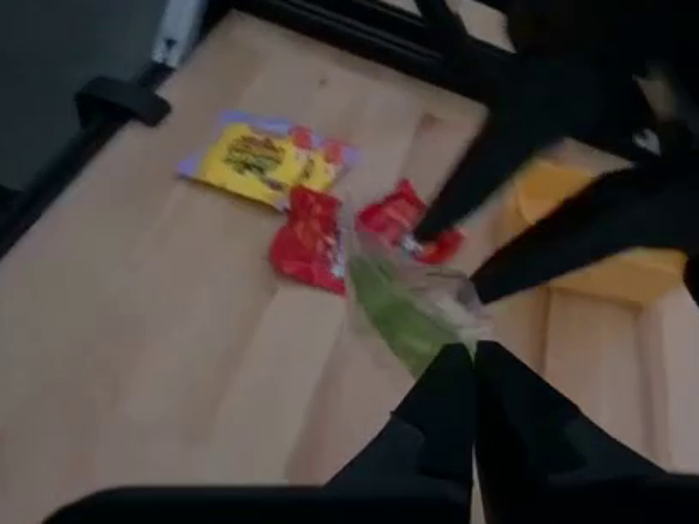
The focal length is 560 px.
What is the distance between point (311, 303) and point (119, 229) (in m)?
0.13

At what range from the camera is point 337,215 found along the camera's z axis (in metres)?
0.38

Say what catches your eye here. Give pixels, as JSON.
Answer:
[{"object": "dull green candy packet", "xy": [402, 308]}]

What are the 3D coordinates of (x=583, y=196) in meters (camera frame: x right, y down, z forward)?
(0.068, -0.019, 0.156)

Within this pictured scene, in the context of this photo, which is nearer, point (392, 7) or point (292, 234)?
point (292, 234)

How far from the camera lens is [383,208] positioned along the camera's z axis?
1.269 ft

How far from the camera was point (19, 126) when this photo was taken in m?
1.43

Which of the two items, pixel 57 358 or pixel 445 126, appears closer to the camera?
pixel 57 358

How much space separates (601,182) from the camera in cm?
15.9

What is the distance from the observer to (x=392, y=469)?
0.06 m

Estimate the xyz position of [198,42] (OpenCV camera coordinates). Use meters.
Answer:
(-0.127, -0.186, 0.488)

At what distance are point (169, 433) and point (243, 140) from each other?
21.6 cm

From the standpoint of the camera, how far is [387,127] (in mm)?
474

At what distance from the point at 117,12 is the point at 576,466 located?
2021 millimetres

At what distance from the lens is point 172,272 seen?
355 millimetres

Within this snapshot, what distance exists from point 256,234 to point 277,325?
7.1 centimetres

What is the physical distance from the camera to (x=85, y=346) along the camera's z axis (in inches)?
12.52

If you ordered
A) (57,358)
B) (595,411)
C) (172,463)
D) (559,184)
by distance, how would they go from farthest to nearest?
(559,184)
(595,411)
(57,358)
(172,463)
